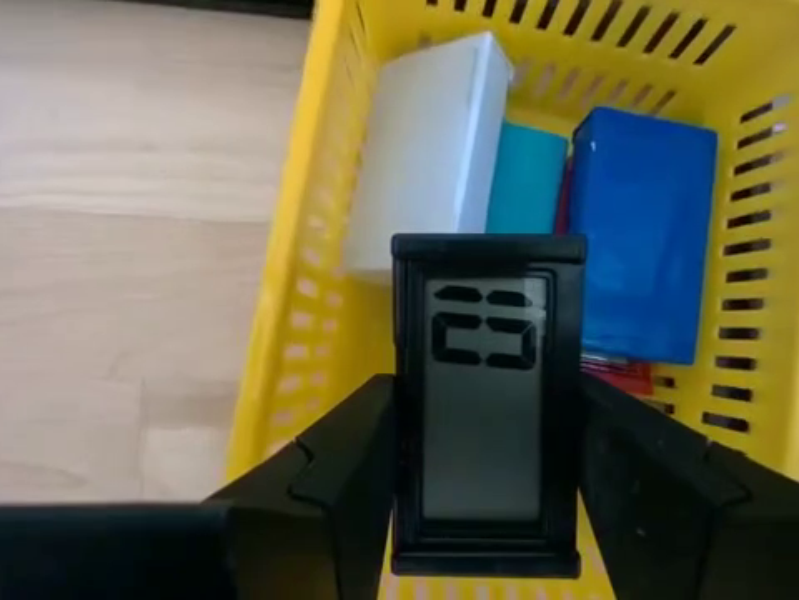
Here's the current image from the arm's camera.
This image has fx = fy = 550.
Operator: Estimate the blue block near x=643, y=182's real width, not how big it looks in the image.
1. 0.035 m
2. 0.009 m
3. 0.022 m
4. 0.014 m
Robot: 1
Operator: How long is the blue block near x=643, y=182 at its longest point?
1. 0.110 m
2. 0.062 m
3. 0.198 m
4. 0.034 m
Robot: 2
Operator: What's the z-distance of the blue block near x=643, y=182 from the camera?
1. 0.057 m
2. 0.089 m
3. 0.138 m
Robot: 3
